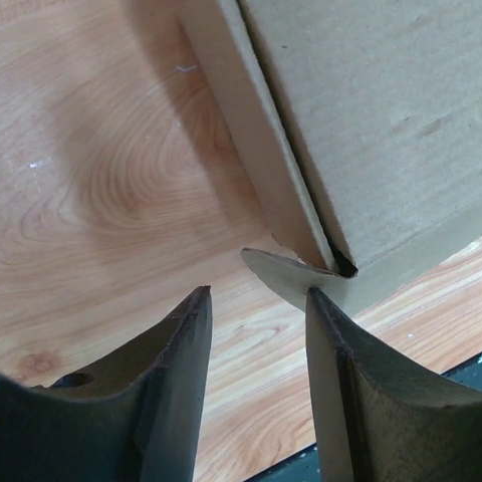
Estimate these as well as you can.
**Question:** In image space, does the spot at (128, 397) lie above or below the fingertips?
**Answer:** Below.

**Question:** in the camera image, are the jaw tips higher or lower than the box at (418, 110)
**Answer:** Lower.

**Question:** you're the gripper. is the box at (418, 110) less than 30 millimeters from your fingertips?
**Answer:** No.

